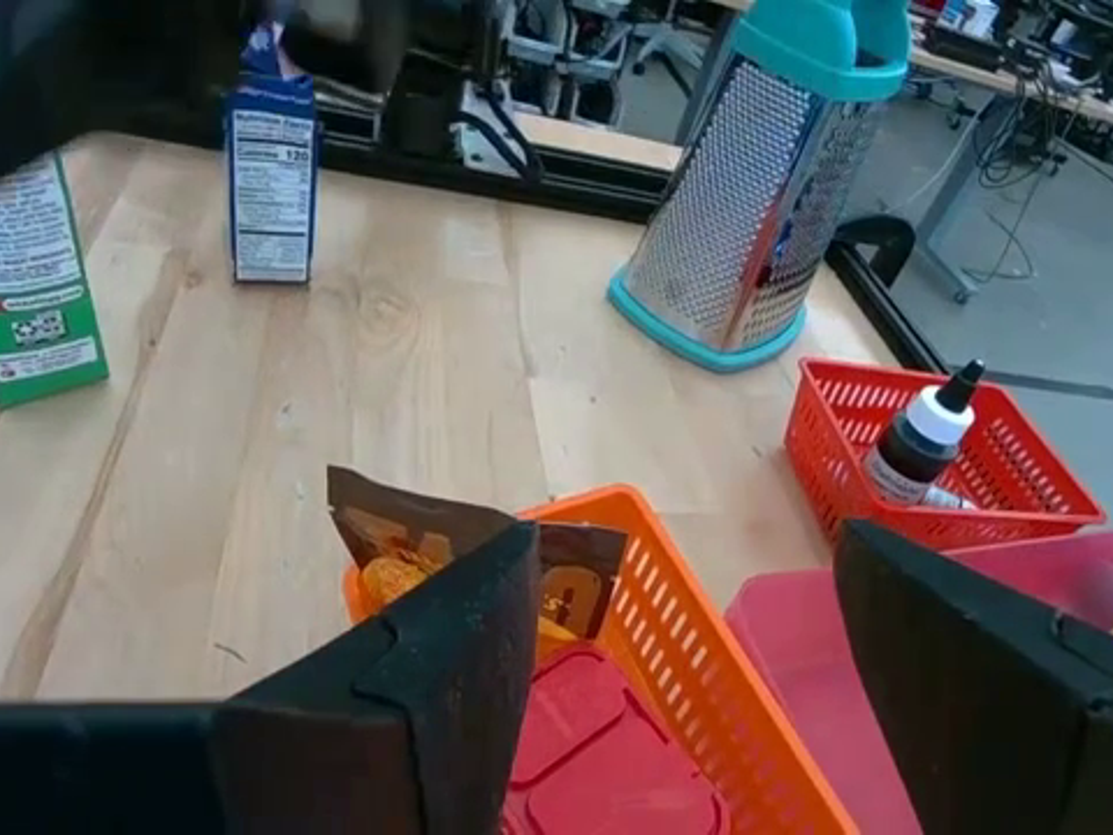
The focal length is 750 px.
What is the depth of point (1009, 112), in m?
2.62
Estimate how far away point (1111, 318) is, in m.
3.19
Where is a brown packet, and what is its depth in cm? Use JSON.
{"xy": [395, 523], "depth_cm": 19.7}
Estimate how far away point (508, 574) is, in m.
0.09
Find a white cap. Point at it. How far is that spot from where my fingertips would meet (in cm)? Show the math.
Where the fingertips would meet: pixel (687, 549), depth ≈ 10.9 cm
White cap: pixel (942, 425), depth ≈ 34.7 cm
Forward = object depth - fingertip depth = 34.7 - 10.9 = 23.8 cm
Right of the fingertips ≈ 14.1 cm
Down from the fingertips ≈ -1.7 cm
Straight-line distance = sqrt(forward^2 + right^2 + down^2) = sqrt(23.8^2 + 14.1^2 + (-1.7)^2) = 27.7 cm
